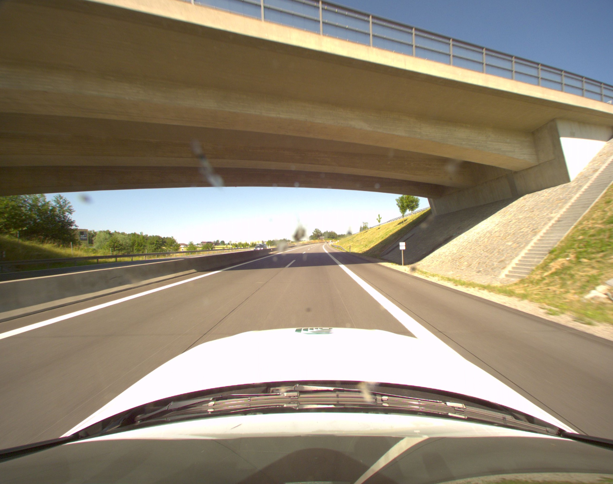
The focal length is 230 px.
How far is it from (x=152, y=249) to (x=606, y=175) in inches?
3134

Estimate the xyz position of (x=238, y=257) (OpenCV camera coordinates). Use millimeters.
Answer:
(-6186, 1414, 19536)

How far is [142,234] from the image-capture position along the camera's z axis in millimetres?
68492

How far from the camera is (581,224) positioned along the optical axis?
1008 cm

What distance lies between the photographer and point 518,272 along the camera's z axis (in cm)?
995

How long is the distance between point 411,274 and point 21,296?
12.5 meters

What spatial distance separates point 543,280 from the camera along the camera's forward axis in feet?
28.1

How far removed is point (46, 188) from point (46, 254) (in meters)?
9.62

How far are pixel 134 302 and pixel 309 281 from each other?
17.8ft

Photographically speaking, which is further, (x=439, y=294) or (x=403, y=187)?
(x=403, y=187)

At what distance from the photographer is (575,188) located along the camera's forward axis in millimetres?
12658

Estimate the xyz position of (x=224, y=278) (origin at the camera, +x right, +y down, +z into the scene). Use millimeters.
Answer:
(-3743, 1646, 9964)

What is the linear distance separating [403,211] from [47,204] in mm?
60850

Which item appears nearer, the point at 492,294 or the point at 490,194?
the point at 492,294

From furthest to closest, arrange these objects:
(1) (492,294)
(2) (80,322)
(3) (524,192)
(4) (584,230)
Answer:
1. (3) (524,192)
2. (4) (584,230)
3. (1) (492,294)
4. (2) (80,322)

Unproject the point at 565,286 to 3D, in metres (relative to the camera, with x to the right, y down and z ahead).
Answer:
(8.42, 1.51, 7.59)

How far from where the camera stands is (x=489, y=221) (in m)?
16.3

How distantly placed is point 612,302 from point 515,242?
6.25m

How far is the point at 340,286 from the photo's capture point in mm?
8099

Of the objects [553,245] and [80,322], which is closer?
[80,322]

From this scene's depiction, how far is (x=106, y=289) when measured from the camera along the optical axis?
7083 mm

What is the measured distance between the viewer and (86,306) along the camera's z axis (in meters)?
5.77

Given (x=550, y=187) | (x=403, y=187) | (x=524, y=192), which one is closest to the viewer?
(x=550, y=187)
